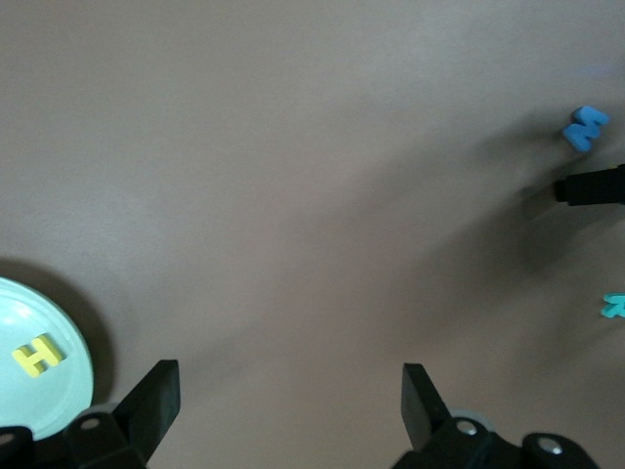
I want to know how far the spot at (427, 151) is from the camera. Report lengths in cm.
Answer:
Close to 36.3 centimetres.
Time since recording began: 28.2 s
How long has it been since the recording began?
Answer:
28.2 seconds
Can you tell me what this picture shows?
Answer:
A robot's black gripper fingers reach over a plain greyish surface with a pale turquoise dish holding a yellow letter H on the left, and a blue letter, a teal piece and a black object along the right edge.
What's the camera's distance to the spot at (95, 367) in cm?
Answer:
That's 36.8 centimetres.
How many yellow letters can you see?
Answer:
One
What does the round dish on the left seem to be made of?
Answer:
Probably plastic
